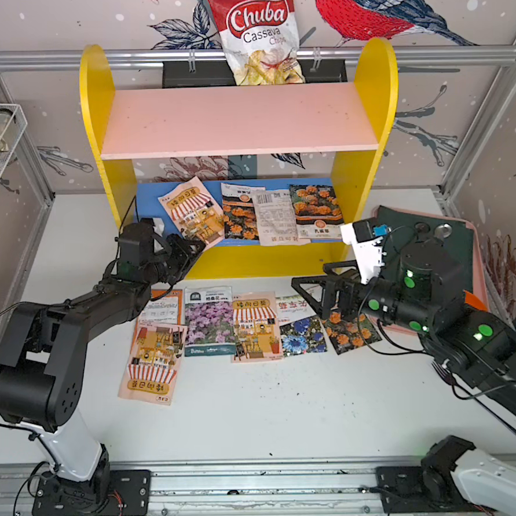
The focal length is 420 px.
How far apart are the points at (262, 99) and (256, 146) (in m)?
0.189
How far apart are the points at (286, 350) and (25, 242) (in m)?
0.780
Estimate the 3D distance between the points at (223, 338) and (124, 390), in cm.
23.0
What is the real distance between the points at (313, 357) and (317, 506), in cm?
27.2
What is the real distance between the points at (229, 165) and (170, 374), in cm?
61.5
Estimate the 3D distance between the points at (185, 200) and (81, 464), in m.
0.557
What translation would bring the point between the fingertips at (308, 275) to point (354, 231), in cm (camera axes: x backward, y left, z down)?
7.8, -5.3, -7.3
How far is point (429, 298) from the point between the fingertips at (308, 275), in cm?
20.4
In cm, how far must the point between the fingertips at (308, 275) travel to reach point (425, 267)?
21.1
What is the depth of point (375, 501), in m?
0.741
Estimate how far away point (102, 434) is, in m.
0.817
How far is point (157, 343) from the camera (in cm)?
92.6
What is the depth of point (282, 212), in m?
0.984
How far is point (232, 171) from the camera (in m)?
1.244
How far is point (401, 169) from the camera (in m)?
1.241
